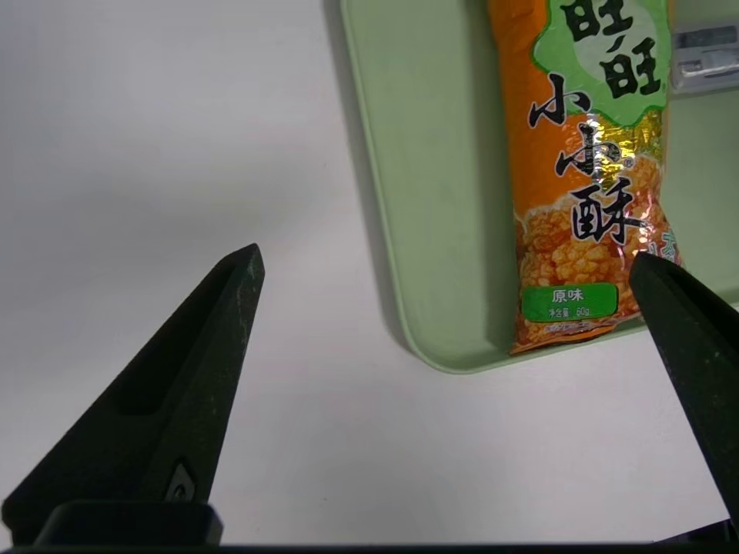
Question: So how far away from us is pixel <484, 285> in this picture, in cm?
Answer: The z-distance from the camera to pixel <484, 285> is 26.4 centimetres.

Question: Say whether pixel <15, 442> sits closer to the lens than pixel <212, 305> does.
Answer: No

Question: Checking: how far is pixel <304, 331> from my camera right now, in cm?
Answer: In this image, the depth of pixel <304, 331> is roughly 25.7 centimetres.

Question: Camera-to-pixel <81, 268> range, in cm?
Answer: The range from the camera to pixel <81, 268> is 24.3 centimetres.

